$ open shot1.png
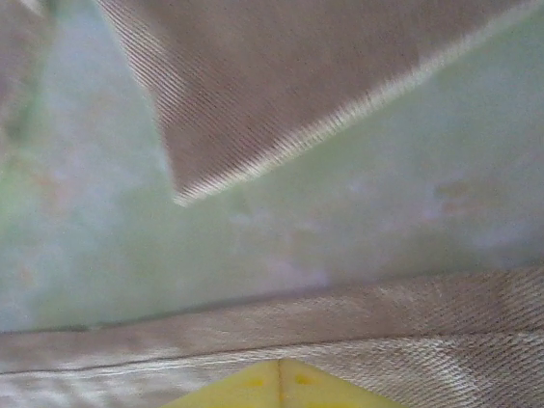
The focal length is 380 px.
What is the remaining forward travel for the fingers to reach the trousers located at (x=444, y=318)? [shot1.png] 0.5 inches
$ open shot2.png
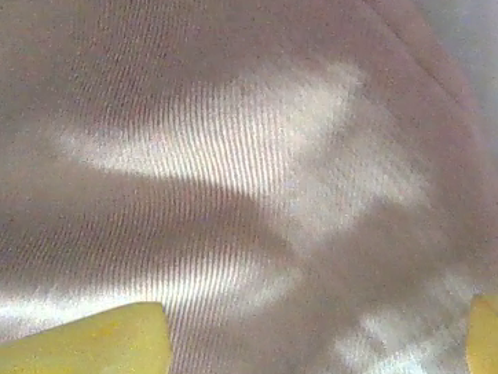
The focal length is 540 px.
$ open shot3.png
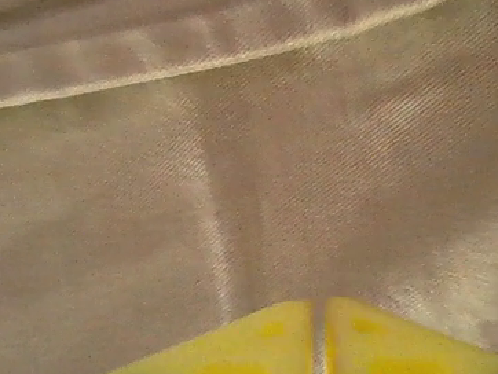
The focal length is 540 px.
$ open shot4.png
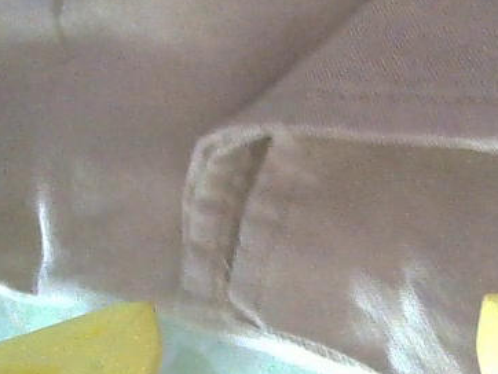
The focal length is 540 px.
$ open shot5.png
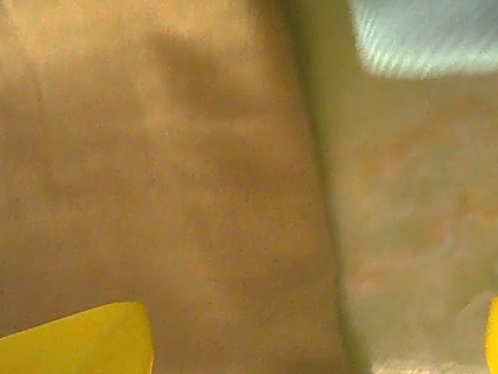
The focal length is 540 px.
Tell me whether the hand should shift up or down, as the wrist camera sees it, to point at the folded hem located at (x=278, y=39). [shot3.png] up
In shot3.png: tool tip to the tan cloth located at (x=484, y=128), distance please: 3.7 inches
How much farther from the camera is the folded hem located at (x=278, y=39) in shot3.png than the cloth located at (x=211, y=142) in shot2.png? 1.6 inches
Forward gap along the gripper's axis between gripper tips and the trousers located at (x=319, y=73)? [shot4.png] 4.6 inches
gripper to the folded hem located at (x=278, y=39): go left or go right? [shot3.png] left
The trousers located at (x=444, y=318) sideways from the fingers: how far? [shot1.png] 1.7 inches right
